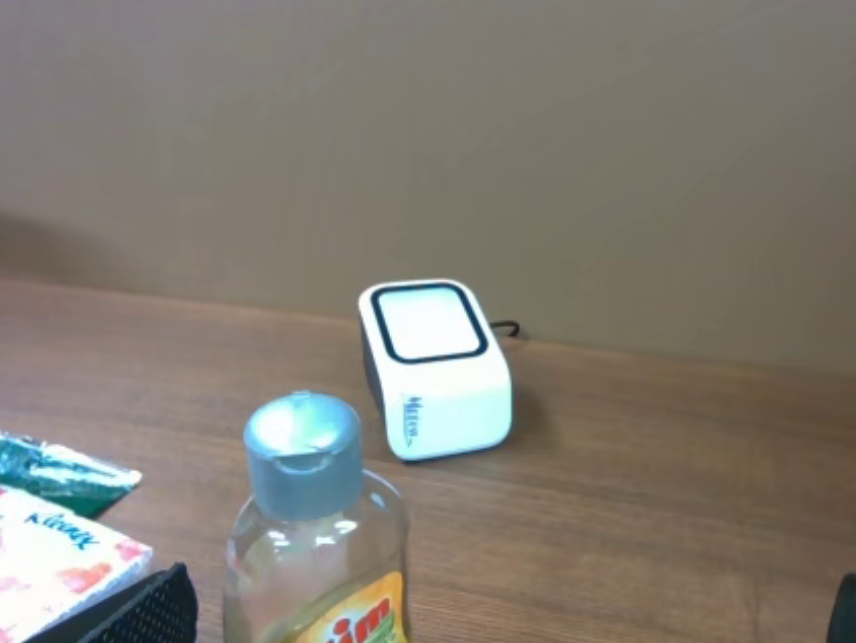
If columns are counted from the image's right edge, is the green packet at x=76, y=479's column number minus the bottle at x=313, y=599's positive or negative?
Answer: Positive.
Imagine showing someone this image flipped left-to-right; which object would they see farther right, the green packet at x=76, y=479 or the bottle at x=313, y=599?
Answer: The green packet.
